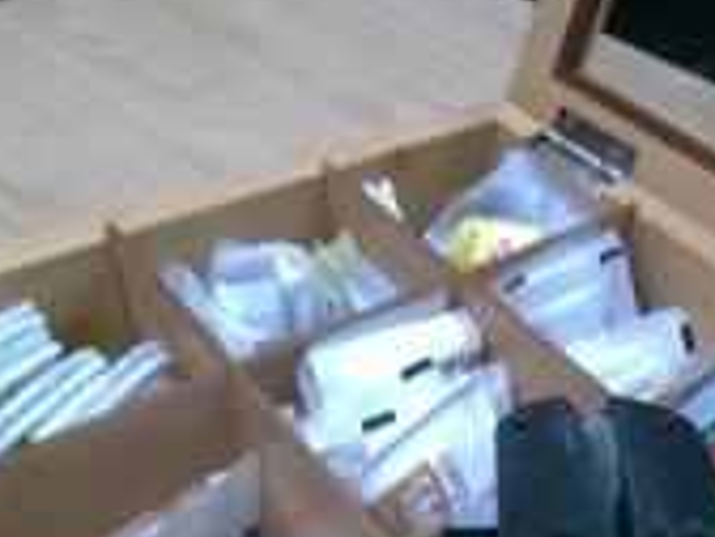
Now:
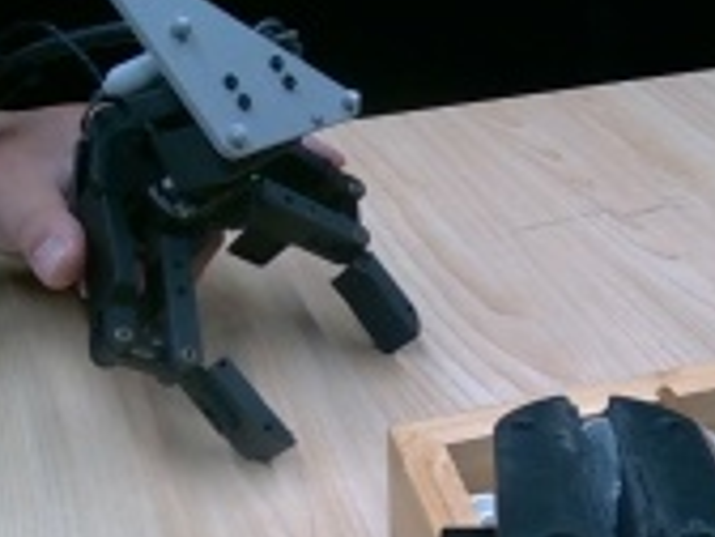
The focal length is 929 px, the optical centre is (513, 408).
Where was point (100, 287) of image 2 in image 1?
out of view
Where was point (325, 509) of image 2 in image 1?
out of view
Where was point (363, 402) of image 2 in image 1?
out of view
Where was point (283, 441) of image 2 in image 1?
out of view
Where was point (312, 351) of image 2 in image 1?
out of view
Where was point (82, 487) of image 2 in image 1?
out of view
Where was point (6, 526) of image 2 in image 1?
out of view
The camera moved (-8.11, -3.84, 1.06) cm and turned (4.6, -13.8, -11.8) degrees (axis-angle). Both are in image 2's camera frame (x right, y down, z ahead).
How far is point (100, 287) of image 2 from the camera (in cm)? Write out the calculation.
Same point in image 1: out of view, so can't triangulate
Depth by eye ≈ 30.7 cm
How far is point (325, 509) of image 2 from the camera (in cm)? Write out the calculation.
Same point in image 1: out of view, so can't triangulate
Depth by eye ≈ 32.5 cm
